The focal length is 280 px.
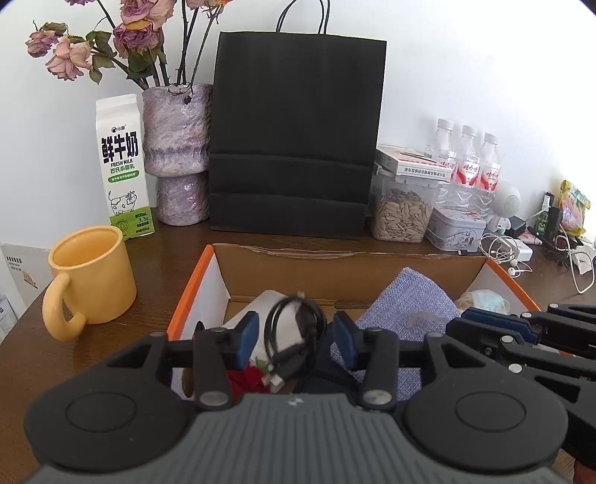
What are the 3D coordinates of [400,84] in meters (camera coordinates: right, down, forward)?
(0.198, -0.312, 0.434)

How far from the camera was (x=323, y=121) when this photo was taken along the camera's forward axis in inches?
14.85

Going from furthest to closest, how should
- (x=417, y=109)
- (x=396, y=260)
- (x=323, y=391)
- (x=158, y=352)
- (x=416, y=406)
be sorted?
(x=417, y=109) > (x=396, y=260) > (x=323, y=391) > (x=158, y=352) > (x=416, y=406)

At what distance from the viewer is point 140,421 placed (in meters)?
0.046

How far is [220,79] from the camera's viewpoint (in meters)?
0.346

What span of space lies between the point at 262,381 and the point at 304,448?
0.417 ft

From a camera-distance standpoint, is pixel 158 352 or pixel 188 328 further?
pixel 188 328

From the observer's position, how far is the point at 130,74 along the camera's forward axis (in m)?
0.311

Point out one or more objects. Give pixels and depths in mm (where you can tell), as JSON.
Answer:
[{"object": "yellow mug", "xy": [89, 276], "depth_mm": 215}, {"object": "cardboard box", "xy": [350, 261], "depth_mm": 279}, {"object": "cable", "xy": [308, 324]}, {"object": "black bag", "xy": [294, 149], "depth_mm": 399}]

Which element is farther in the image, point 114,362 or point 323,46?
point 323,46

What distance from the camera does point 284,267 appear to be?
0.922ft

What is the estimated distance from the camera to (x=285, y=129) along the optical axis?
0.385 meters

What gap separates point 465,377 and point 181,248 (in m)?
0.400

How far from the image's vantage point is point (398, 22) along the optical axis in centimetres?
37.1

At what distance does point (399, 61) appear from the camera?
412 millimetres

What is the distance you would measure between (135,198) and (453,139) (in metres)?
0.593

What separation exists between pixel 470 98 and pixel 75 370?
75.7cm

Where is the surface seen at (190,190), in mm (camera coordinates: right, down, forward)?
(-180, -98, 439)
